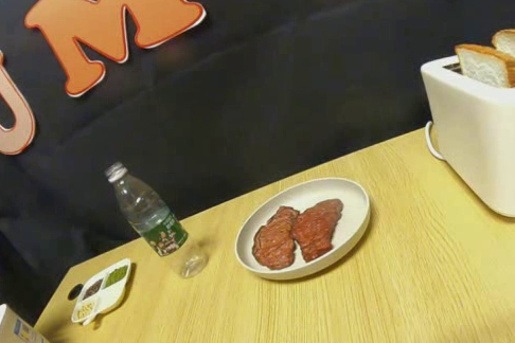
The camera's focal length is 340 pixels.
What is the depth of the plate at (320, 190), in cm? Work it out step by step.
Actual size ≈ 20.4 cm
Edges: (239, 262), (369, 197)
Apparent size = √((369 − 239)² + (262 − 197)²) = 145 px
Distance = focal length × actual size / apparent size = 340 × 20.4 / 145 = 47.8 cm
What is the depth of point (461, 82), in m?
0.281
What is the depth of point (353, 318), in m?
0.320
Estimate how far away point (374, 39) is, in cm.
51.8
